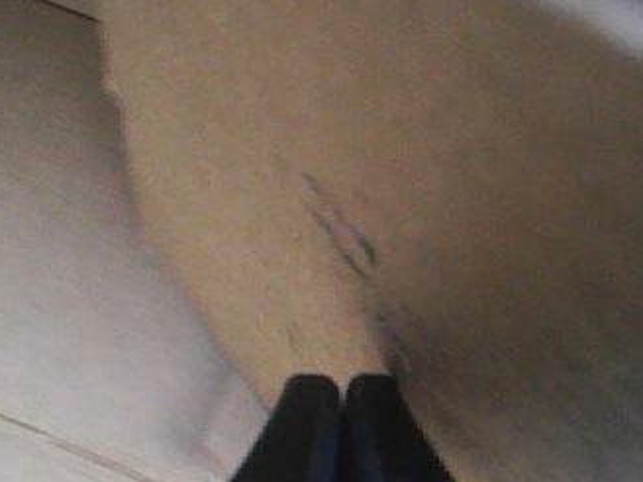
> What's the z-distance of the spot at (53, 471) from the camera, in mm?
244 mm
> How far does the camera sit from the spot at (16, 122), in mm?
264 mm
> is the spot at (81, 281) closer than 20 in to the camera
yep
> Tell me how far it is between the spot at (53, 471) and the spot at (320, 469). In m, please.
0.166 m
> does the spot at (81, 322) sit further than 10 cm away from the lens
yep
